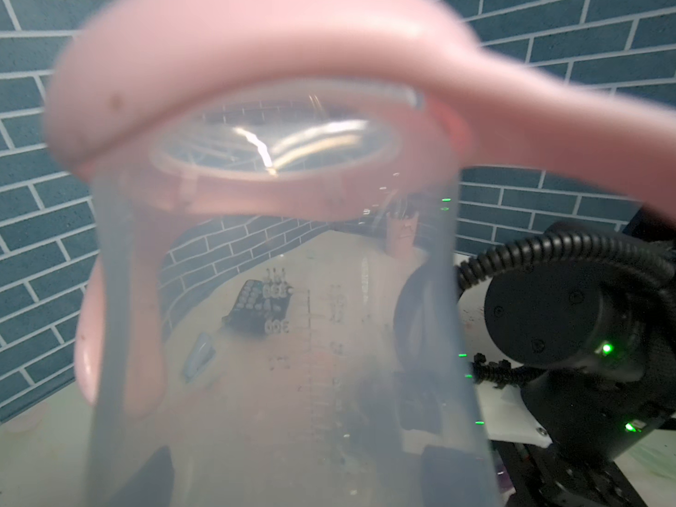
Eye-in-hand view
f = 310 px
40 cm — is the spot at pixel (602, 381) closer than that to the camera? (yes/no) Answer: yes
The spot at pixel (48, 50) and the spot at pixel (494, 9): which one is nearer to the camera? Answer: Looking at the spot at pixel (48, 50) and the spot at pixel (494, 9), the camera sits closer to the spot at pixel (48, 50).
Compare the depth of the spot at pixel (529, 66) and the spot at pixel (659, 354). Which is farther? Answer: Of the spot at pixel (529, 66) and the spot at pixel (659, 354), the one sitting further away is the spot at pixel (529, 66).
How far does the camera sit from the spot at pixel (84, 428)? Round it. Answer: Relative to the camera, the spot at pixel (84, 428) sits at a depth of 38 cm.
the depth at the spot at pixel (641, 476)? Round it. Answer: The z-distance from the camera to the spot at pixel (641, 476) is 35 cm.
How far off is the spot at pixel (659, 354) from the spot at pixel (602, 381)? Round it. Answer: Measured point to point, the spot at pixel (602, 381) and the spot at pixel (659, 354) are 3 cm apart.
